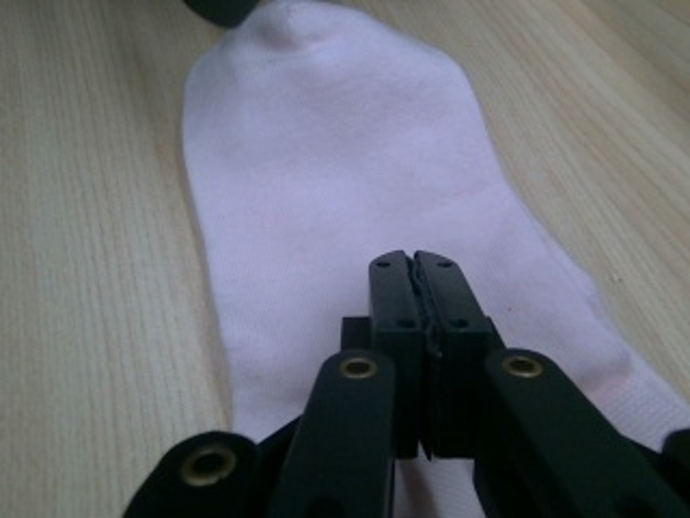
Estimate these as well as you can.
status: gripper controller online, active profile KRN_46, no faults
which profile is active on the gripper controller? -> Profile KRN_46
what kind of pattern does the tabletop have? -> It has a light wood-grain pattern with fine streaks.
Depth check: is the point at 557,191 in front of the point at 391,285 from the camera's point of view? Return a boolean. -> False
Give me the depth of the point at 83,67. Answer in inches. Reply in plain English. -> 6.2 inches.
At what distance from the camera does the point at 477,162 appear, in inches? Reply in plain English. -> 4.7 inches or so.
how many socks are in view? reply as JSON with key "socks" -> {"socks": 1}
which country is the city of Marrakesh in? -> Marrakesh is in Morocco.
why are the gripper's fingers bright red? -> They aren't red, the gripper's fingers are black.
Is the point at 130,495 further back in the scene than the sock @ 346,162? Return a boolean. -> False
